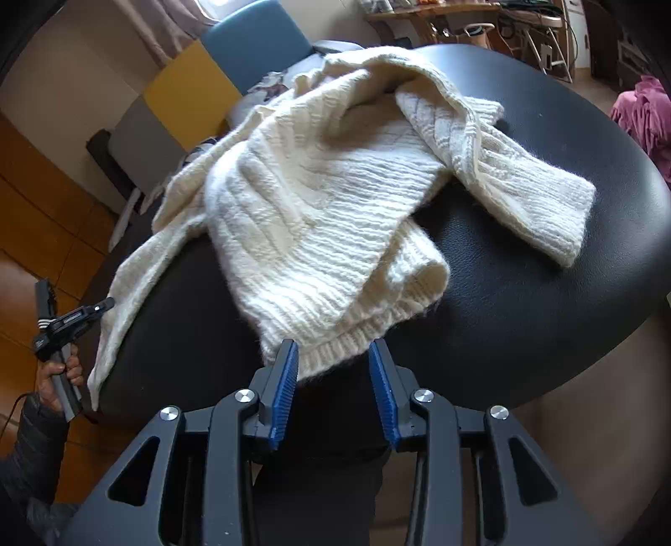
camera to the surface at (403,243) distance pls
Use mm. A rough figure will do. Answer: 143 millimeters
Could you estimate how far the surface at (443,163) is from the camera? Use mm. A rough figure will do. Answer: 161 millimeters
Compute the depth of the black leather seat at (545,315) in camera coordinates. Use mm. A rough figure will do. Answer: 108 millimeters
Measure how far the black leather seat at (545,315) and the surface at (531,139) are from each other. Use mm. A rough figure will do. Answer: 160 millimeters
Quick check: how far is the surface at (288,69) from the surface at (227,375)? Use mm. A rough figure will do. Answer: 1062 millimeters
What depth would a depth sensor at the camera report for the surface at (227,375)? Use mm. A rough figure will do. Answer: 188 millimeters
